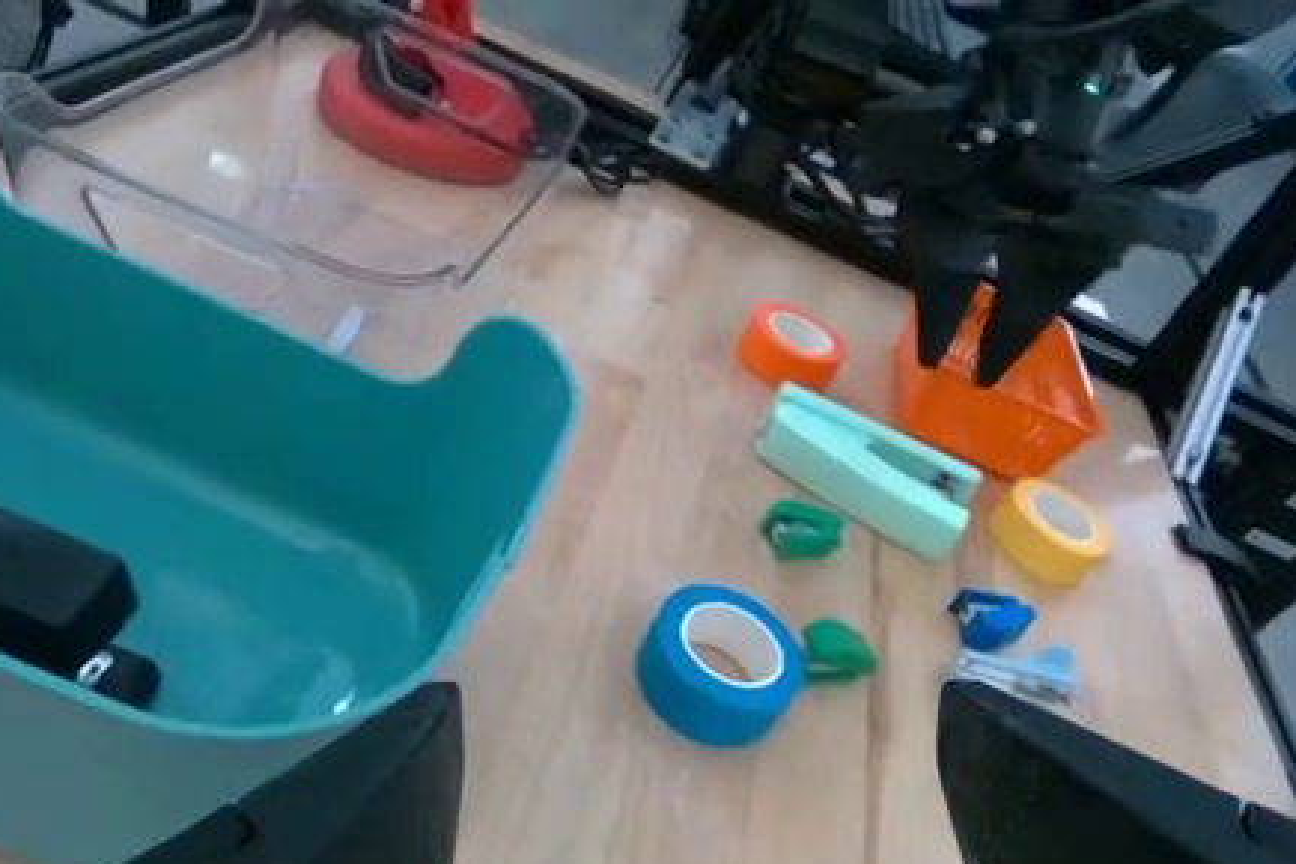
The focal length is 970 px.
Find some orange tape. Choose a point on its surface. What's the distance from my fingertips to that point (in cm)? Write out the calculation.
Where the fingertips would meet: pixel (696, 714), depth ≈ 11.0 cm
Orange tape: pixel (793, 347), depth ≈ 56.3 cm
Ahead = object depth - fingertip depth = 56.3 - 11.0 = 45.3 cm
Right of the fingertips ≈ 9.9 cm
Down from the fingertips ≈ -13.5 cm
Straight-line distance = √(ahead² + right² + down²) = √(45.3² + 9.9² + (-13.5)²) = 48.3 cm
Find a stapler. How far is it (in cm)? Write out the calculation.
Location: (886, 478)
Edge pixels: (767, 422), (967, 522)
Span in pixels = √((967 - 767)² + (522 - 422)²) = 224 px
Physical span ≈ 11.2 cm
Depth = focal length · physical span / span in pixels = 970 · 11.2 / 224 = 48.5 cm
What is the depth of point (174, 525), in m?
0.344
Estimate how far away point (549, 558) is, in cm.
40.5
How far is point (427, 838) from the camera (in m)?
0.091
